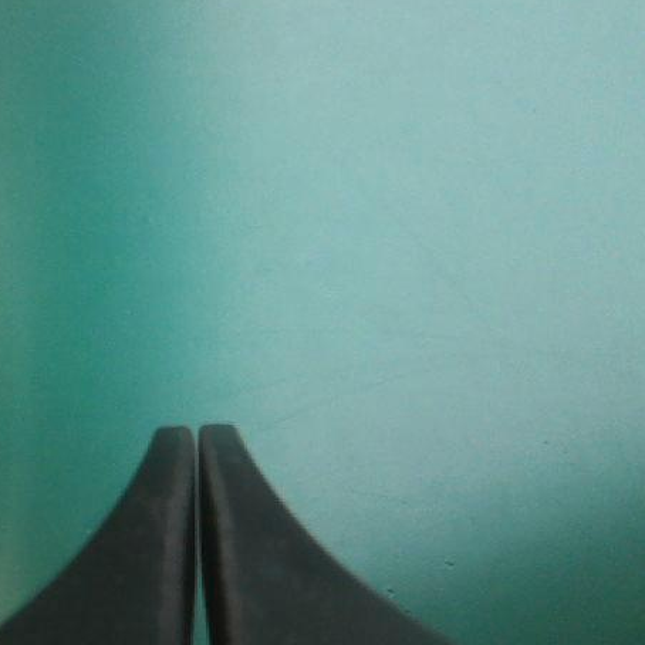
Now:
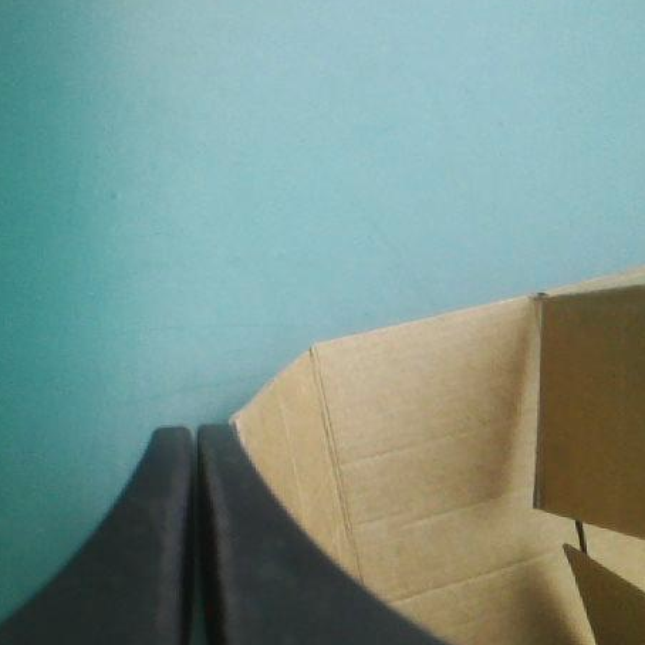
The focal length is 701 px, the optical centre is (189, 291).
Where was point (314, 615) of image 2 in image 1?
on the gripper
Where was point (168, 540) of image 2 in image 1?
on the gripper
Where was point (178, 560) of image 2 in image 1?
on the gripper
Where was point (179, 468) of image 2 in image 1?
on the gripper
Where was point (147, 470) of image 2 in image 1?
on the gripper
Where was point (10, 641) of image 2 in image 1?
on the gripper
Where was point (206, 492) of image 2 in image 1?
on the gripper
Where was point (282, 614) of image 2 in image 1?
on the gripper
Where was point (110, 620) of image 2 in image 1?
on the gripper
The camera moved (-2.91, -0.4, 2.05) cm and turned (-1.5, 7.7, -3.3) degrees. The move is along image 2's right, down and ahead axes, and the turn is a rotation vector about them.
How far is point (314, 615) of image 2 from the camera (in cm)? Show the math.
Same point in image 1: it moves with the camera, so can't triangulate
Depth by eye ≈ 6.6 cm
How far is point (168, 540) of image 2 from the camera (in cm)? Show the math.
Same point in image 1: it moves with the camera, so can't triangulate
Depth by eye ≈ 8.2 cm
